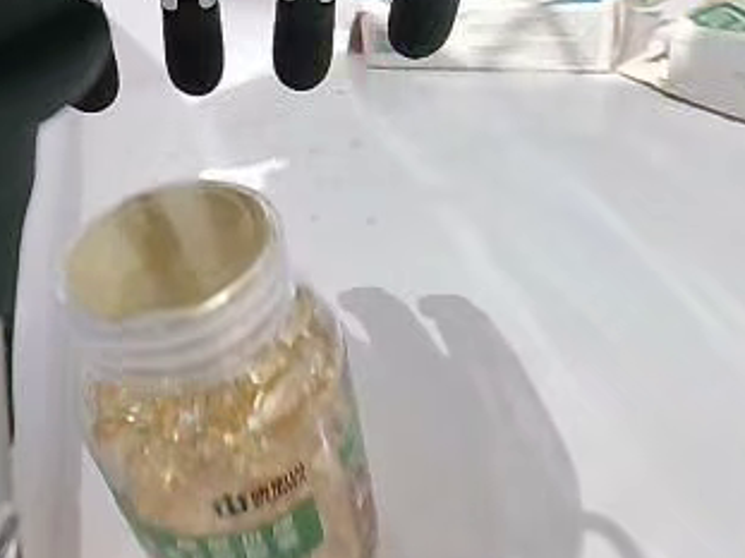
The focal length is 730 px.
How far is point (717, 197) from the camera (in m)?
0.256
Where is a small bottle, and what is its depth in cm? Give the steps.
Pixel: (219, 401)
Edge pixels: (90, 445), (354, 395)
Size in pixels = √((354 − 90)² + (445 − 395)²) = 269 px
Actual size ≈ 5.1 cm
Distance from the camera = focal length × actual size / size in pixels = 730 × 5.1 / 269 = 13.8 cm
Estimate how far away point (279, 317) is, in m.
0.132
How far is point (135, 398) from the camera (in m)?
0.129
